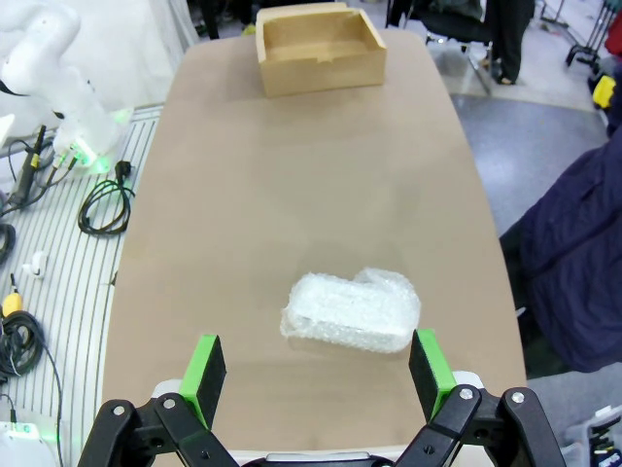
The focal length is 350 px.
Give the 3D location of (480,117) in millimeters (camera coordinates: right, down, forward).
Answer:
(1006, -733, 1851)

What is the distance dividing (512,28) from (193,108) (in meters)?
2.198

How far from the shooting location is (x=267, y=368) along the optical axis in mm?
430

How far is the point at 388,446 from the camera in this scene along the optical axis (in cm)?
37.1

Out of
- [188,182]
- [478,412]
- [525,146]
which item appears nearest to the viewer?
[478,412]

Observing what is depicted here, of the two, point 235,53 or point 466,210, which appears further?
point 235,53

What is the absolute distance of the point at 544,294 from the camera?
0.576 meters

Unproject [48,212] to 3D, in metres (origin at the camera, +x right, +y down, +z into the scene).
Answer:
(-0.683, -0.073, 0.740)

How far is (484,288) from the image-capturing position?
46.1 centimetres

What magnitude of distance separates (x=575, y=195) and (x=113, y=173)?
99.4cm

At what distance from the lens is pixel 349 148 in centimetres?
59.0

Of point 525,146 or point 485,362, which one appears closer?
point 485,362

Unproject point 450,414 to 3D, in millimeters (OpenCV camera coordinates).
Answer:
(38, 48, 84)

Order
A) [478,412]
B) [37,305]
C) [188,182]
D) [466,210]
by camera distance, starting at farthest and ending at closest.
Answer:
[37,305]
[188,182]
[466,210]
[478,412]

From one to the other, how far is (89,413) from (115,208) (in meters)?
0.448

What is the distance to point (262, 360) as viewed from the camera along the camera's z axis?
17.12 inches

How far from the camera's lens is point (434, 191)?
541 millimetres

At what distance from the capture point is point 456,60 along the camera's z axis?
6.961 ft

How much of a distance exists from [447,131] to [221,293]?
482 millimetres

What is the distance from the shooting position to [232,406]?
407 mm

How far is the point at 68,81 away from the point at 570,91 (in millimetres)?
3026

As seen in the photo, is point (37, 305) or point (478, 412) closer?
point (478, 412)

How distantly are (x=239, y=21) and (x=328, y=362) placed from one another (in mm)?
2768
